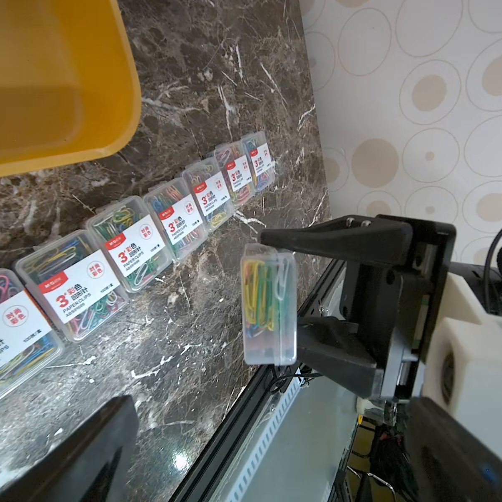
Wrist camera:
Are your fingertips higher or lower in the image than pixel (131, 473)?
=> higher
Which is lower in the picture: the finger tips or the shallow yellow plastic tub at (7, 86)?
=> the finger tips
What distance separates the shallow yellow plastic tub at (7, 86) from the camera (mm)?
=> 191 millimetres
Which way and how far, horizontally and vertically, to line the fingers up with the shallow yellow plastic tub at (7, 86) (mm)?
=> 179 millimetres left, 96 millimetres up
